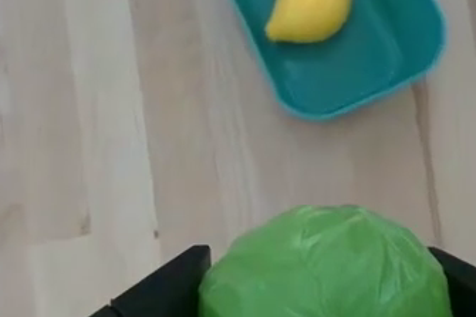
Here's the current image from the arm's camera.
**Question:** Measured from the yellow lemon, is the tub located at x=391, y=60 up or down in the camera frame?
Options: down | up
**Answer:** down

**Question:** Answer right or left: where is the yellow lemon relative to the tub located at x=391, y=60 in the photo?
Options: right | left
**Answer:** left

**Question:** Judging by the image, which way, down or up, should the round green fruit located at x=327, y=316 go to reach the yellow lemon?
Options: up | down
**Answer:** up

**Question:** Along the gripper's pointing axis, does a displacement of 35 centimeters leave the fingertips short of the plane level with the yellow lemon?
Options: No | Yes
**Answer:** No

**Question:** Destination is the tub located at x=391, y=60. Moving the round green fruit located at x=327, y=316 there: closer to the camera or farther from the camera?
Options: closer | farther
**Answer:** farther

